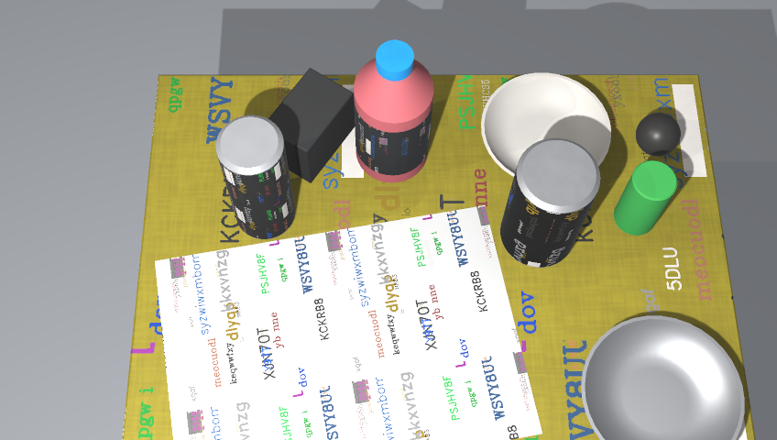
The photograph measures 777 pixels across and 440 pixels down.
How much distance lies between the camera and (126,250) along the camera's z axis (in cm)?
169.3

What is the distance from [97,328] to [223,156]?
94.2 cm

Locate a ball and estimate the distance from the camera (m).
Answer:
[658, 134], 0.910 m

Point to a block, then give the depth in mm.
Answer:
[313,123], 882 mm

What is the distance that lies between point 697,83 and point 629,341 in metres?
0.278

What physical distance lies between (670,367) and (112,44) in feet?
4.342

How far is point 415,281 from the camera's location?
0.889m

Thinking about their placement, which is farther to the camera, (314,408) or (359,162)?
(359,162)

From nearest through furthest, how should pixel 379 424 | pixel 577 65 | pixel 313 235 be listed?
pixel 379 424
pixel 313 235
pixel 577 65

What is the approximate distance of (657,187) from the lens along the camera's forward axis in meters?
0.846

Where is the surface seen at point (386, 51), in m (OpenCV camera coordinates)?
(-0.002, -0.132, 0.801)

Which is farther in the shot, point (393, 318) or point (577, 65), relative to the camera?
point (577, 65)

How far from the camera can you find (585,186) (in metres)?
0.793

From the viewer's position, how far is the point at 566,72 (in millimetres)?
1847

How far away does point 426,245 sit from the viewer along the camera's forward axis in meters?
0.903

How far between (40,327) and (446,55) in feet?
2.771

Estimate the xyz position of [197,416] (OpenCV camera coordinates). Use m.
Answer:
(-0.157, 0.161, 0.838)

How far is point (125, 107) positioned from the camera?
5.923ft

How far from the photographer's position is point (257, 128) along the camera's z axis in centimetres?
79.7
